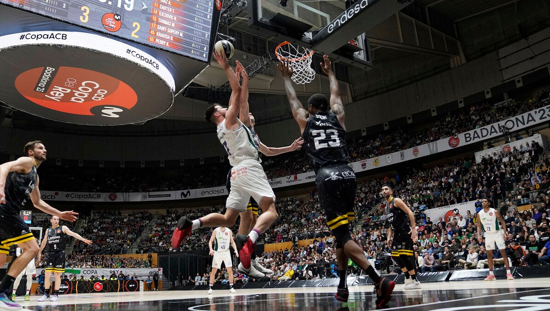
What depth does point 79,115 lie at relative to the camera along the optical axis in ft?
43.6

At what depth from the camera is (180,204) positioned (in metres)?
37.3

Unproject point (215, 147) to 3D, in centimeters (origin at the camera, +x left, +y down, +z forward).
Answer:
(522, -66, 3579)

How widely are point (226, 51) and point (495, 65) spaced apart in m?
23.6

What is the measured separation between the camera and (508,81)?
77.4 ft

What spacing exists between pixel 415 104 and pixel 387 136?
116 inches

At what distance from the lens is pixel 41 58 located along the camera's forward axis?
1003cm

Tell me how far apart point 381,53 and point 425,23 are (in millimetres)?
4626

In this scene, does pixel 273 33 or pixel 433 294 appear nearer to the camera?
pixel 433 294

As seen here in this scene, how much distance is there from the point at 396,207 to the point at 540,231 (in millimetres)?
6232

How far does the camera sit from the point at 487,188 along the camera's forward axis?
18.6 m

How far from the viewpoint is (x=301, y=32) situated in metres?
9.09

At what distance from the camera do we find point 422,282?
37.0ft

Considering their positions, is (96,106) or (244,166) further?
(96,106)

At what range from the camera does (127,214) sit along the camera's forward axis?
3654 cm

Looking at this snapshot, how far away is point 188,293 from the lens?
12.9 m

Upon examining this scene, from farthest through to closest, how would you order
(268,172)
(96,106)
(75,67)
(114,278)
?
(268,172)
(114,278)
(96,106)
(75,67)

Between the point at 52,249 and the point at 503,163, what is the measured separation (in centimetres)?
1935

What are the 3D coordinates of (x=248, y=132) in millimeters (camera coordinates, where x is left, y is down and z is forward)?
(336, -298, 5257)

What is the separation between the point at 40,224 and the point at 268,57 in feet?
71.8

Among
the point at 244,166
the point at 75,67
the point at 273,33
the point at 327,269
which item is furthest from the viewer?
the point at 327,269

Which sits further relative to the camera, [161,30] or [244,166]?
[161,30]

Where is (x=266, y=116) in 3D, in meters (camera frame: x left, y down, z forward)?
(0.73, -3.17, 33.91)
